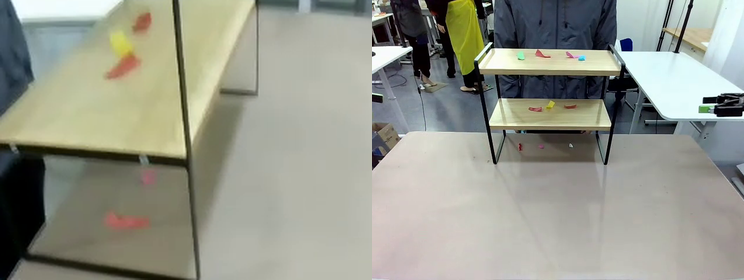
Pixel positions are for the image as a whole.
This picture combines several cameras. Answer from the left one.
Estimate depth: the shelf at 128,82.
522 millimeters

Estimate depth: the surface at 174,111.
466 millimeters

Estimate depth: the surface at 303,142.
698 millimeters

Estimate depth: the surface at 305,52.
941 millimeters

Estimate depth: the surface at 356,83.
835 millimeters

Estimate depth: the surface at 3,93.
748 millimeters

